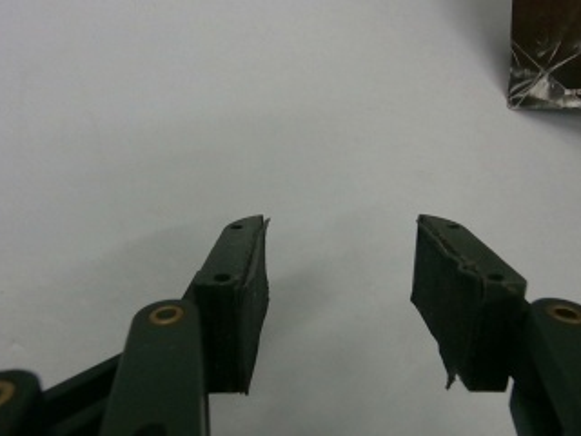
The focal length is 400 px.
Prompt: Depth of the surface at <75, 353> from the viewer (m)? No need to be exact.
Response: about 0.11 m

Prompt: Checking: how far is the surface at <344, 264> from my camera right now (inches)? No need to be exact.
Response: about 5 in

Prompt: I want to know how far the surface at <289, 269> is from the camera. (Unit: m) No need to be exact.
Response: about 0.13 m

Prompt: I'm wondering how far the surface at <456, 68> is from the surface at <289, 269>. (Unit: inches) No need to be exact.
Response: about 6 in

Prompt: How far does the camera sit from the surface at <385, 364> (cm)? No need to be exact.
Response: about 12 cm

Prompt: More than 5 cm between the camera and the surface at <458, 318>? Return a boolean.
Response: true

